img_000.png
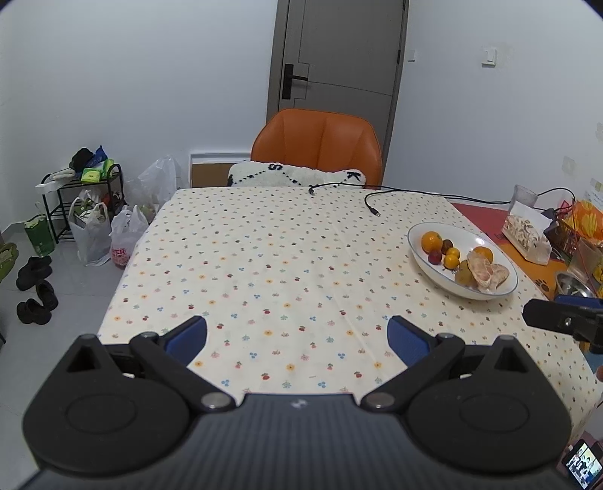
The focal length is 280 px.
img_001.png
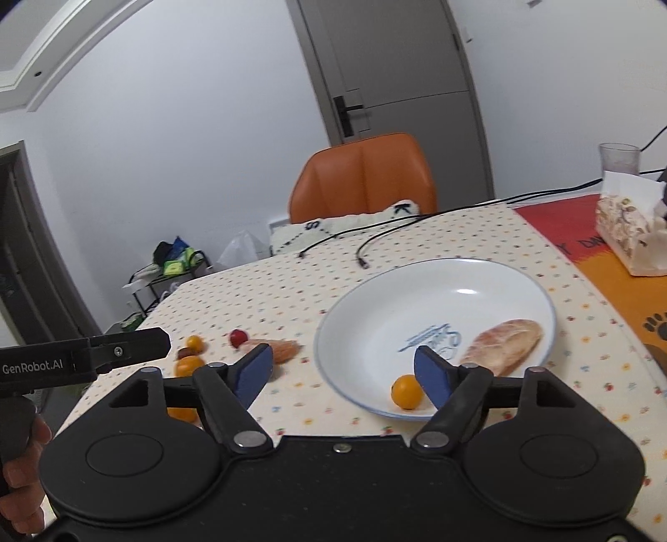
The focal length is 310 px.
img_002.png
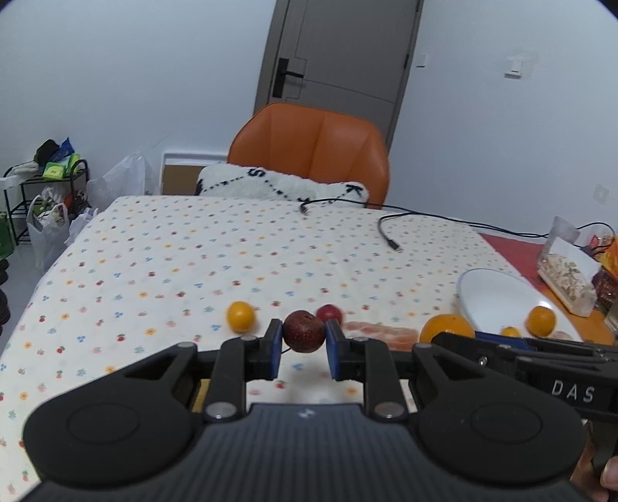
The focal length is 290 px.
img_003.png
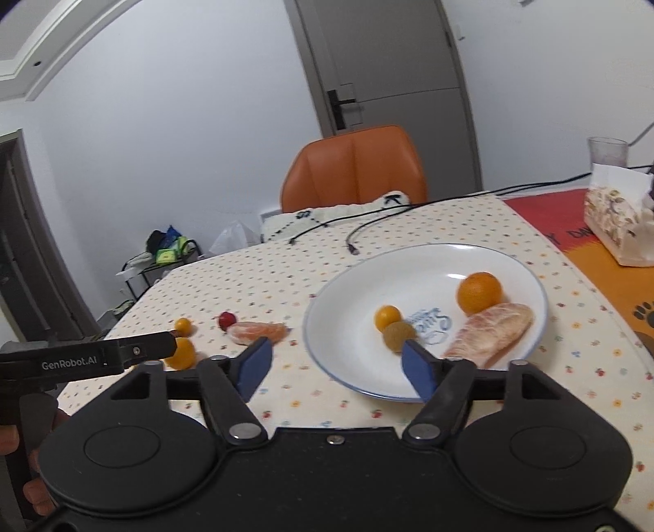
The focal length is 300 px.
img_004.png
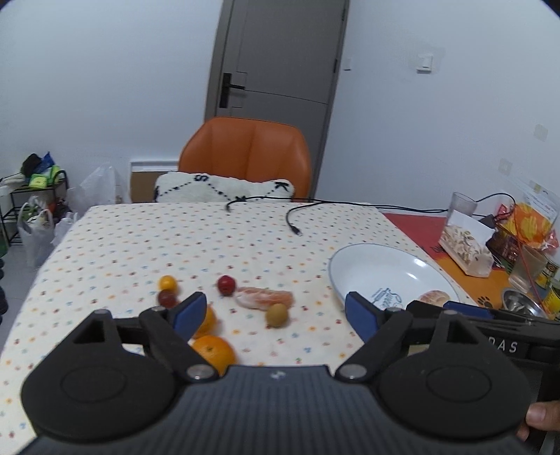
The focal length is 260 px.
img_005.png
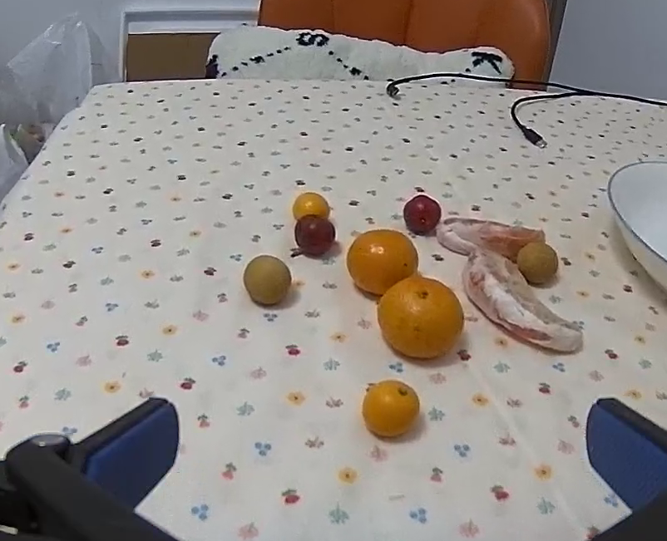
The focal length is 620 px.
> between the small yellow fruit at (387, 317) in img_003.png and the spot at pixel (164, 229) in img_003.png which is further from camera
The spot at pixel (164, 229) in img_003.png
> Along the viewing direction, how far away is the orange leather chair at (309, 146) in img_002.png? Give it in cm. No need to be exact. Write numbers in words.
Eighty-four centimetres
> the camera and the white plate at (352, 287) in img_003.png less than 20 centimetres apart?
No
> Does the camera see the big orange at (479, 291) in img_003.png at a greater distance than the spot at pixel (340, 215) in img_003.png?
No
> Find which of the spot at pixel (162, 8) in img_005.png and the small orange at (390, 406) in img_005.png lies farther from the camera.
The spot at pixel (162, 8) in img_005.png
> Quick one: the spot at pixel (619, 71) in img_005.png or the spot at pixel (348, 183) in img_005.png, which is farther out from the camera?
The spot at pixel (619, 71) in img_005.png
